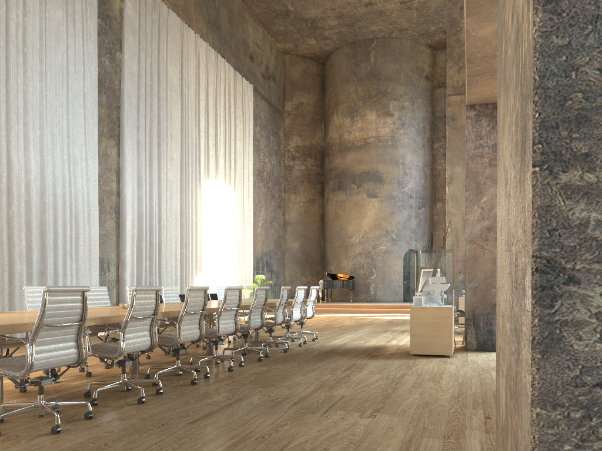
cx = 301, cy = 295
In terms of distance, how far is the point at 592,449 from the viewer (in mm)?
758

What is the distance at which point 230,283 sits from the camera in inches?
706

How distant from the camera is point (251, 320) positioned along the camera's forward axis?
7.08 metres

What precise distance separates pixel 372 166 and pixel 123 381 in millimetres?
19029

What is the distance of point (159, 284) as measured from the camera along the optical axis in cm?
1378

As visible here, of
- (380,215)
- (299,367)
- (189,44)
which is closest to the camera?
(299,367)

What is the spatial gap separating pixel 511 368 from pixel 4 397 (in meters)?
4.87

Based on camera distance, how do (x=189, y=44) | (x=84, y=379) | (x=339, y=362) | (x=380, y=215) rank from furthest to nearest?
(x=380, y=215)
(x=189, y=44)
(x=339, y=362)
(x=84, y=379)

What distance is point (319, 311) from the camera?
66.5ft

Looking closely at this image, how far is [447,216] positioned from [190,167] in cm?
764

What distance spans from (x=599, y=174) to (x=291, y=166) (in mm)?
23539

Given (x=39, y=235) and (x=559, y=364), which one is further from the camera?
(x=39, y=235)

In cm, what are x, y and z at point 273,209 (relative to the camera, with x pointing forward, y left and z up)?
(2223, 118, 368)

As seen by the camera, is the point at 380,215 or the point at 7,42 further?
the point at 380,215

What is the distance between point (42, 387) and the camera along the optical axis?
12.4ft

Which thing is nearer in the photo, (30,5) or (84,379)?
(84,379)

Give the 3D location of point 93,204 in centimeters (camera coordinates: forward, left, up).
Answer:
(1137, 457, 201)

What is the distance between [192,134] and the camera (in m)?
15.4

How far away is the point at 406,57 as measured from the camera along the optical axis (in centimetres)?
2198

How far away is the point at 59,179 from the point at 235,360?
6105 mm

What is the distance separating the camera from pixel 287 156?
2352 cm

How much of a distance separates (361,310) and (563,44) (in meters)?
19.1

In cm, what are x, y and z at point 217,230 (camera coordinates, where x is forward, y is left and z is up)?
(1691, 274, 212)
